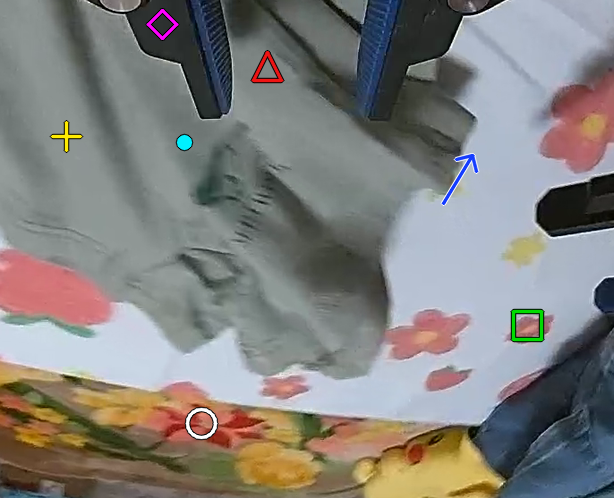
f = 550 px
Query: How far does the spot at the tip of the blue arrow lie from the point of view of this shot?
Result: About 0.227 m.
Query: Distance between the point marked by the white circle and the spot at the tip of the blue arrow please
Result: About 0.932 m.
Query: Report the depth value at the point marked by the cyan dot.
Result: About 0.173 m.
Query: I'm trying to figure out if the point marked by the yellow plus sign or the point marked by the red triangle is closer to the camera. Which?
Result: The point marked by the red triangle.
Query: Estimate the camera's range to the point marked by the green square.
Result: About 0.338 m.
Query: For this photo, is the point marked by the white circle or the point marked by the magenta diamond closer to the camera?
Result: The point marked by the magenta diamond.
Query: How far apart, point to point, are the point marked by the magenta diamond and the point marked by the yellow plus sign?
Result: About 0.125 m.
